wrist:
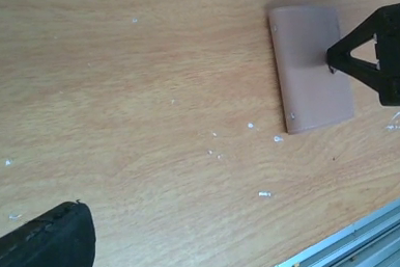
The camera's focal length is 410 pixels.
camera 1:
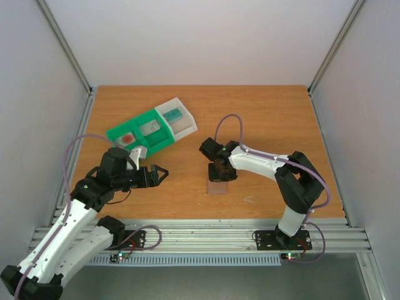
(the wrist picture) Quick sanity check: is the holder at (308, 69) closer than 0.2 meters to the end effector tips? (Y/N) N.
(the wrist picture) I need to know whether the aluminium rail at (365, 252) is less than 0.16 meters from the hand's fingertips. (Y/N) N.
